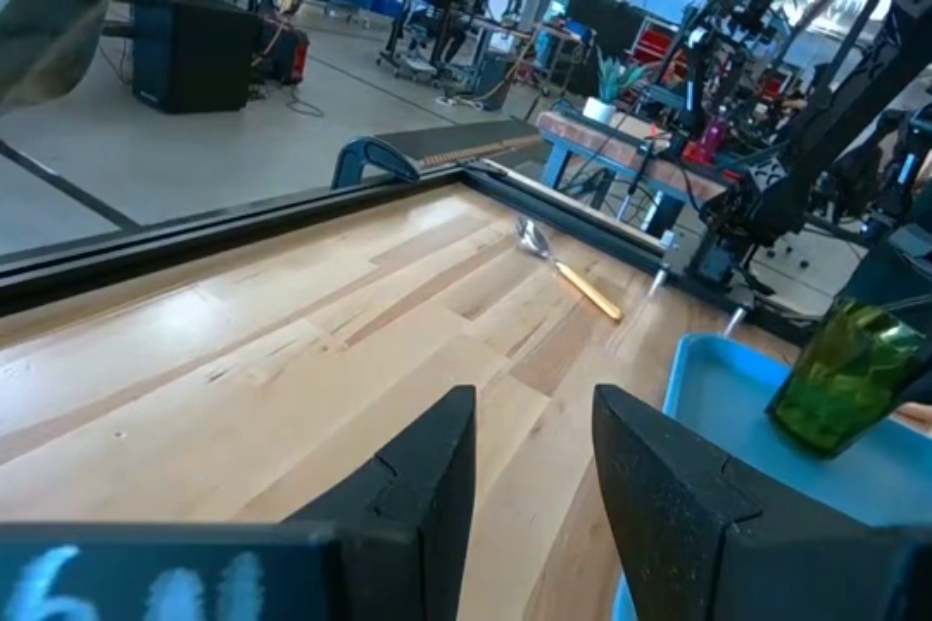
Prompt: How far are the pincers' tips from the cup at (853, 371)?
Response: Around 41.4 centimeters, I'd say.

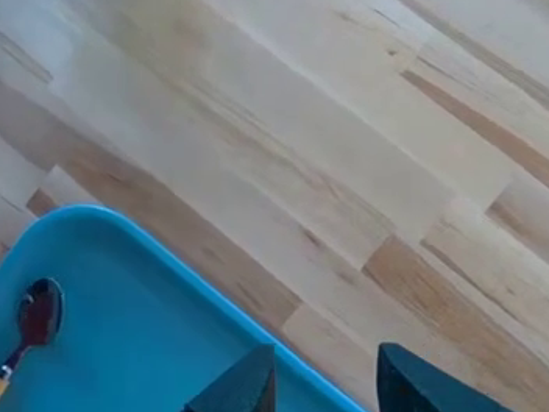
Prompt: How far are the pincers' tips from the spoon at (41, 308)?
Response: Around 35.4 centimeters, I'd say.

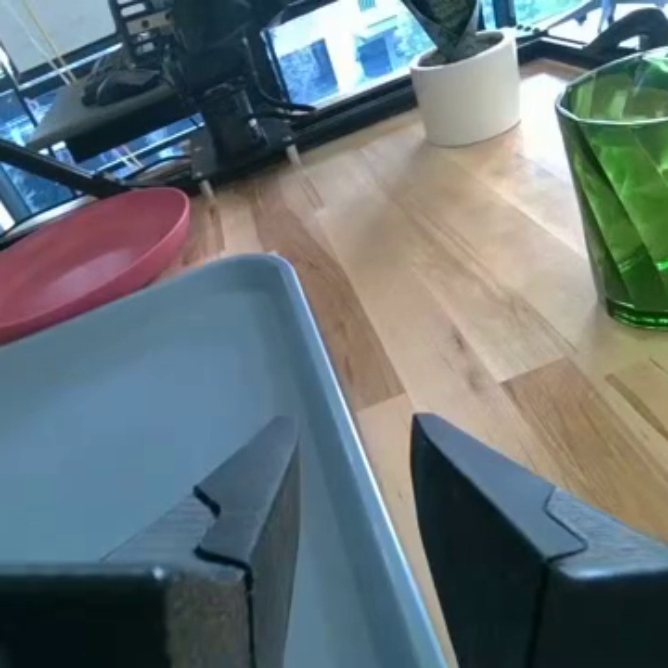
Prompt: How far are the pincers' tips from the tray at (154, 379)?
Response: Around 32.8 centimeters, I'd say.

